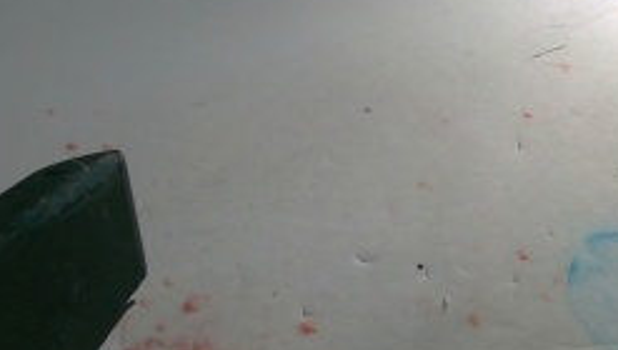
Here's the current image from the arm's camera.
The camera sees the point at (56, 141) at a depth of 206 mm.
The camera sees the point at (401, 263) at a depth of 161 mm.
The camera sees the point at (86, 118) at a depth of 214 mm.
The camera sees the point at (339, 298) at a depth of 153 mm.
The camera sees the point at (111, 111) at a depth of 217 mm.
The camera sees the point at (529, 273) at a depth of 156 mm.
